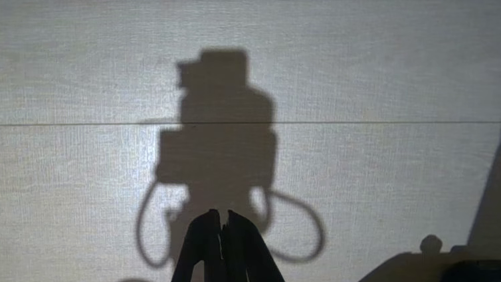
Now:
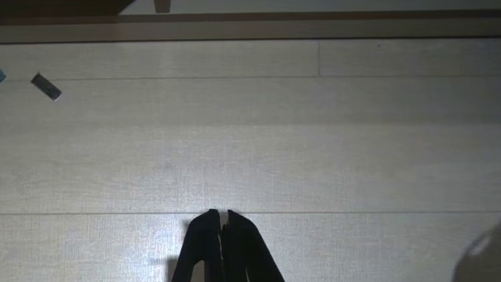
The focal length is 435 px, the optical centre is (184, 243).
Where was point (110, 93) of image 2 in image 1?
out of view
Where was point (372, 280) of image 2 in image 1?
[407, 206]
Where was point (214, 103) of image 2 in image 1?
out of view
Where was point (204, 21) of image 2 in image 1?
out of view
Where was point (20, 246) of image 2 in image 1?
out of view
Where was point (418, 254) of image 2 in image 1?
[468, 175]
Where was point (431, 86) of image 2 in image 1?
out of view
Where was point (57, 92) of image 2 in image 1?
out of view
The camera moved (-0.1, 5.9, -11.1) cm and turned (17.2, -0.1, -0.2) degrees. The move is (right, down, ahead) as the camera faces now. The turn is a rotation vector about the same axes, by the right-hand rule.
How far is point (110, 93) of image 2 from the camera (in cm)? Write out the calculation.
Match in image 1: out of view, so can't triangulate
Depth ≈ 63.3 cm
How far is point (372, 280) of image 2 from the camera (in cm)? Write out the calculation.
Match in image 1: (407, 206)
Lens distortion: small
Corrected for the turn = (407, 206) rotated by (-17.2, 0.1, 0.2) degrees = (412, 339)
Disparity in y = 339 − 280 = 59 px
Pixels from centre = 339 − 243 = 96 px
Depth = (focal length × move down − pixels from centre × move ahead) ÷ disparity = (435 × 5.9 − 96 × (-11.1)) ÷ 59 = (2566.5 − (-1065.6)) ÷ 59 = 3632.1 ÷ 59 = 61.6 cm
